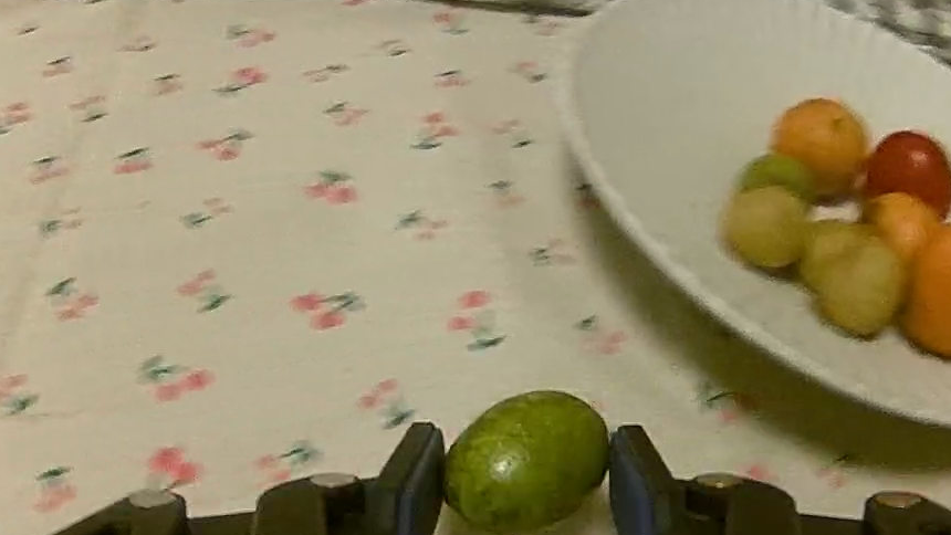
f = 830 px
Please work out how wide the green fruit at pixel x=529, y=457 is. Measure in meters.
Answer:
0.033 meters
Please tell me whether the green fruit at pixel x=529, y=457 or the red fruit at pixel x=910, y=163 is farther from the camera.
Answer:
the red fruit
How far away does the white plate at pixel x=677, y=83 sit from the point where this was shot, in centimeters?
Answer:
28.8 centimeters
